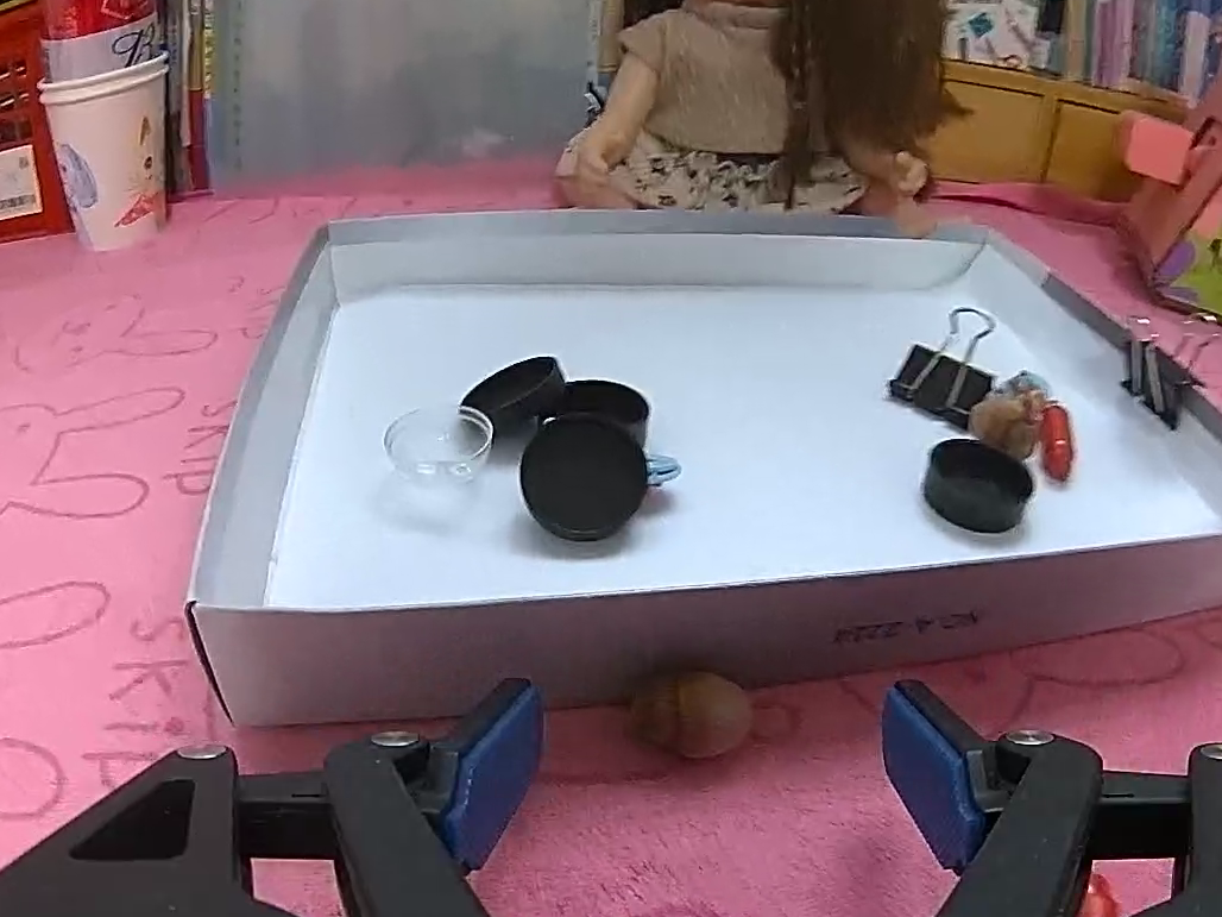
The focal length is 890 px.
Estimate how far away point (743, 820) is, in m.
0.171
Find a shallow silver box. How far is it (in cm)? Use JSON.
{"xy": [604, 639], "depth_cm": 17.5}
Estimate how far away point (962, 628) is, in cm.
20.3
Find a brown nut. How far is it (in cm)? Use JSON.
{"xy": [691, 714], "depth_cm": 17.3}
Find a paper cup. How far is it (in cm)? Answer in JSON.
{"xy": [105, 90], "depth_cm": 33.9}
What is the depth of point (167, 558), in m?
0.209
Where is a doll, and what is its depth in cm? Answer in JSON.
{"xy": [760, 41], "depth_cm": 41.9}
